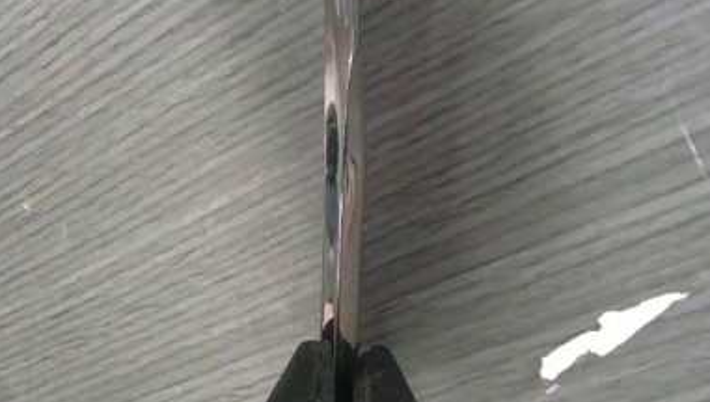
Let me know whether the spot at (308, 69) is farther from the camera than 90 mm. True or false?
True.

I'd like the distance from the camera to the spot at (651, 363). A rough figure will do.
140 mm.

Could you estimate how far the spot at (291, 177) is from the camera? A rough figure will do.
146 mm.

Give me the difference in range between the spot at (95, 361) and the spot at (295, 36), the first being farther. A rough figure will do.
35 mm.

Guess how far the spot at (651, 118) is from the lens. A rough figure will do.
127 mm.

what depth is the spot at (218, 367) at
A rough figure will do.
164 mm.

